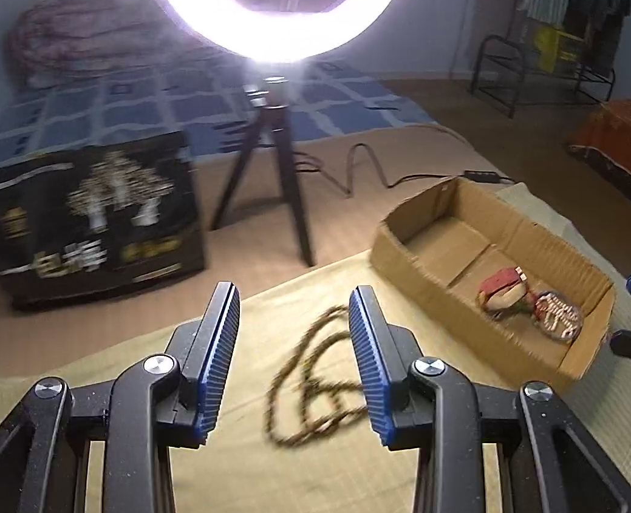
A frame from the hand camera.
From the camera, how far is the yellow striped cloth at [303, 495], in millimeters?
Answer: I'd say 241 mm.
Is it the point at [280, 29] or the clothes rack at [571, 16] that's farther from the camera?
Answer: The clothes rack at [571, 16] is further.
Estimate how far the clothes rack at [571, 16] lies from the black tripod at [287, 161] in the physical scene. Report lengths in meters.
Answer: The distance is about 2.522 m.
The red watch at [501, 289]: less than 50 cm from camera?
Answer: yes
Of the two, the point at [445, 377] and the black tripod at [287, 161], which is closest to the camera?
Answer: Closer: the point at [445, 377]
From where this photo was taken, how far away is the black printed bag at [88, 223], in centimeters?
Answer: I'd say 30.1 cm.
